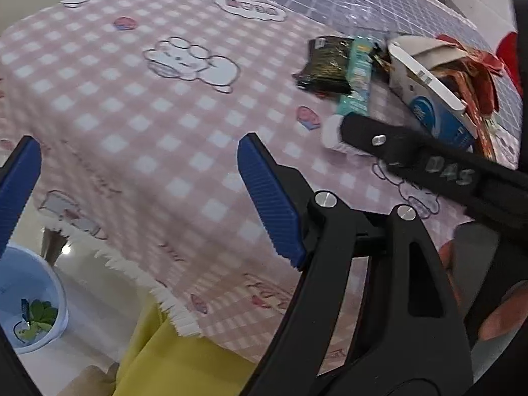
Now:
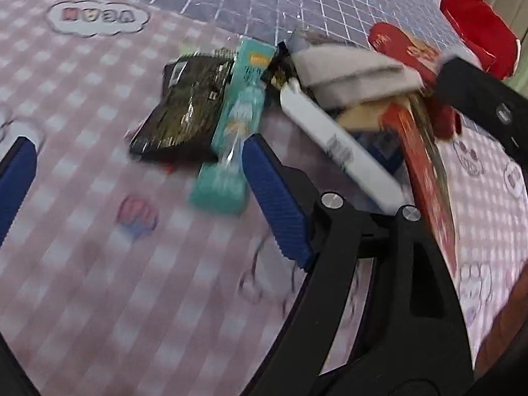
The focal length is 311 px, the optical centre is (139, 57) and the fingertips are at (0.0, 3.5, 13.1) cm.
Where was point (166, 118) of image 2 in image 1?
[319, 64]
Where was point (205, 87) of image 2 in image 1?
[339, 50]
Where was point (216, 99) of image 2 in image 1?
[346, 59]
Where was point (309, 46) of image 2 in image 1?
[400, 35]
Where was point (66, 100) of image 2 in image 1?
[247, 50]
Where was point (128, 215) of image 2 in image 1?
[303, 117]
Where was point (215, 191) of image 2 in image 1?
[352, 111]
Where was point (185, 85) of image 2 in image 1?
[328, 47]
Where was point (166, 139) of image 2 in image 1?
[324, 73]
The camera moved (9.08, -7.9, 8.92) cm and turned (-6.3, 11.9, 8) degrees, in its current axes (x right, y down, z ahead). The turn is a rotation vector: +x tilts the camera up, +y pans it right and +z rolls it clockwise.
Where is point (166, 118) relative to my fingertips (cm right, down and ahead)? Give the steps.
Same point in image 1: (319, 64)
Lens distortion: noticeable, but triangulation still works here
Corrected for the turn = (319, 64) rotated by (6.3, -11.9, -8) degrees = (239, 12)
Shift in y = 12 − 118 = -106 px
Pixels from centre = 12 − 57 = -45 px
Depth = (focal length × move down − pixels from centre × move ahead) / shift = (311 × (-7.9) − (-45) × 8.92) / (-106) = (-2456.9 − (-401.4)) / (-106) = -2055.5 / (-106) = 19.4 cm
Right of the camera = (x − centre x) × depth / focal length = (166 − 139) × 19.4 / 311 = 1.7 cm
Down from the camera = (y − centre y) × depth / focal length = (118 − 57) × 19.4 / 311 = 3.8 cm
Offset = (right, down, depth) − fingertips = (1.7, 3.8, 19.4) − (0.0, 3.5, 13.1) = (1.7, 0.3, 6.3) cm
Is that point where the fingertips would close? no
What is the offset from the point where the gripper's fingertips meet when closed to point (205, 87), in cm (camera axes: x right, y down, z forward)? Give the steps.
Same point in image 1: (339, 50)
Lens distortion: too large to triangulate
Depth ≈ 19.9 cm
Right of the camera = (x − centre x) × depth / focal length = (205 − 139) × 19.9 / 311 = 4.2 cm
Down from the camera = (y − centre y) × depth / focal length = (87 − 57) × 19.9 / 311 = 1.9 cm
Offset = (right, down, depth) − fingertips = (4.2, 1.9, 19.9) − (0.0, 3.5, 13.1) = (4.2, -1.6, 6.8) cm
Is that point where the fingertips would close? no
